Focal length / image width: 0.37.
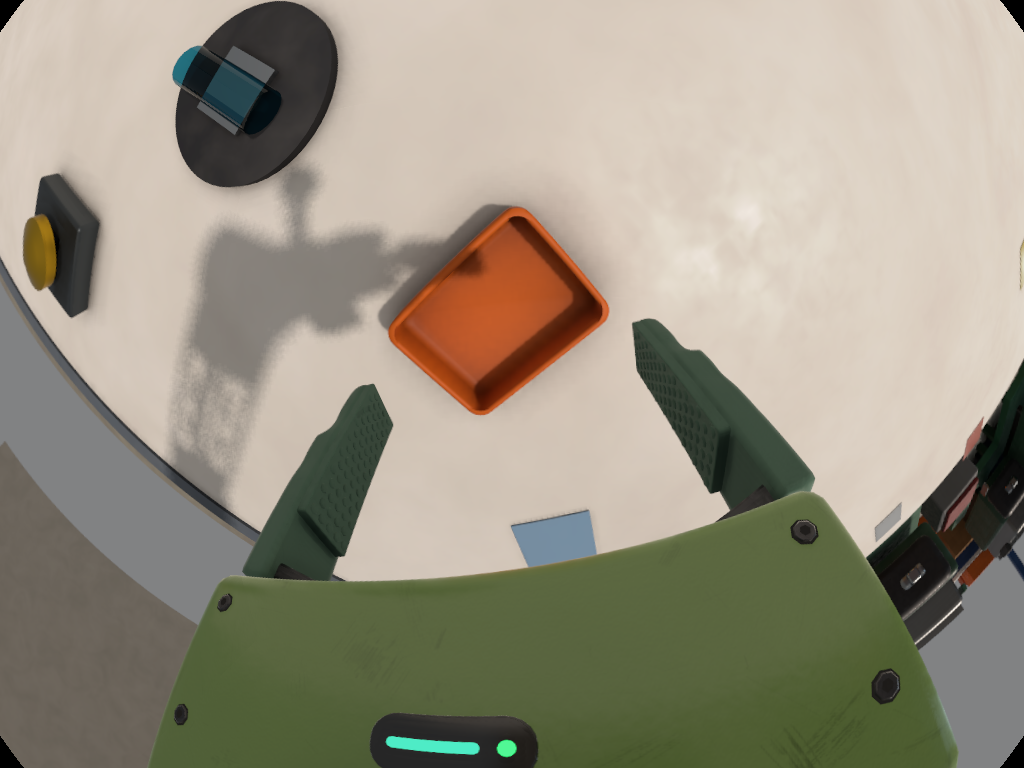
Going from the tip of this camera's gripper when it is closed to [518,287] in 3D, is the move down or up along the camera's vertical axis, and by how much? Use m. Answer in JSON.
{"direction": "up", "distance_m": 0.068}

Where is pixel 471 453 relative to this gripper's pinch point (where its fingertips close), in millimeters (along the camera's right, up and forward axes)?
(-35, -68, 202)

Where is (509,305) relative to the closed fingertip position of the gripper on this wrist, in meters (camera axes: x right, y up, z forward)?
(0.001, 0.055, 0.127)

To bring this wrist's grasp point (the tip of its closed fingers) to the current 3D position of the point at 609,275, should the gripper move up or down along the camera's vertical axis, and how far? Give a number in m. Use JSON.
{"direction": "up", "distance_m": 0.079}

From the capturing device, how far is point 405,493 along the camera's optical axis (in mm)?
375

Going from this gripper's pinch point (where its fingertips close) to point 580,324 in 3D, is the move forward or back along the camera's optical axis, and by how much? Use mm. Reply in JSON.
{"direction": "forward", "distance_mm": 118}

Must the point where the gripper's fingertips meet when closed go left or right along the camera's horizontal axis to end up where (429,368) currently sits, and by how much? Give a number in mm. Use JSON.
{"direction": "left", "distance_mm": 57}

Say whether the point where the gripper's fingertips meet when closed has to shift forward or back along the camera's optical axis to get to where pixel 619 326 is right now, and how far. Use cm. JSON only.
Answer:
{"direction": "forward", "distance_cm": 14.2}

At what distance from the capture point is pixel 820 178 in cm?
21.5

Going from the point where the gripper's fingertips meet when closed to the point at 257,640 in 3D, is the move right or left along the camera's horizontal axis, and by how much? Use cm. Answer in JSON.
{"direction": "left", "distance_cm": 3.7}

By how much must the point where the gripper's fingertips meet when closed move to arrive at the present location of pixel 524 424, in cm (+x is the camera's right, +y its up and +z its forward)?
(1.4, -3.9, 18.7)

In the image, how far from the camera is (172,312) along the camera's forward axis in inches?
10.37

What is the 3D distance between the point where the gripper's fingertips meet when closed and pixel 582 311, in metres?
0.15

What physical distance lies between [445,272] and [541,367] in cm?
9.4

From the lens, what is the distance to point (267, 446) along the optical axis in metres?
0.34

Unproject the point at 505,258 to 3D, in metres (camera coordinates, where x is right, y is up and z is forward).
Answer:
(-0.005, 0.089, 0.256)

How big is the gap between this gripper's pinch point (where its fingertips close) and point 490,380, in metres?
0.16

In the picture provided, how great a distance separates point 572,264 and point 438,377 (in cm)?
12.4

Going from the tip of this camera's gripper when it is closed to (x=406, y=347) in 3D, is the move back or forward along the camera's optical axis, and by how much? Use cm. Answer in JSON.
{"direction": "forward", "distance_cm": 11.2}

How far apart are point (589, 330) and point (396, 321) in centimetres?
13.3
